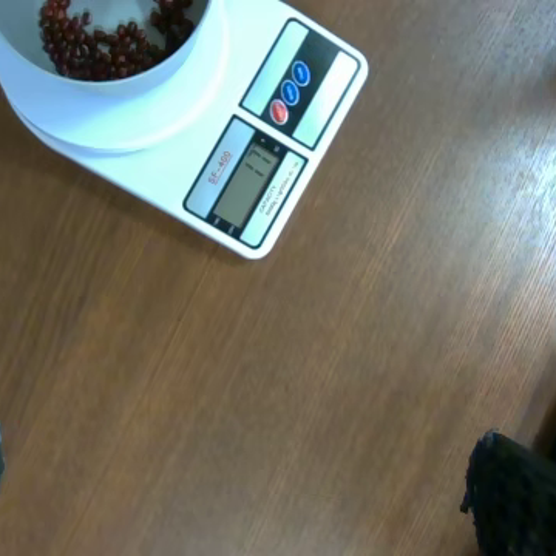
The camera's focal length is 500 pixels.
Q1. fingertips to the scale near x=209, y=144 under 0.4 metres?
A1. Yes.

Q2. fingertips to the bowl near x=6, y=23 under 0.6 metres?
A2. Yes.

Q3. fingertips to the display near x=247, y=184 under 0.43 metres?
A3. Yes.

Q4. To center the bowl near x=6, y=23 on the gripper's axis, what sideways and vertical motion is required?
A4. 0.123 metres left / 0.078 metres up.

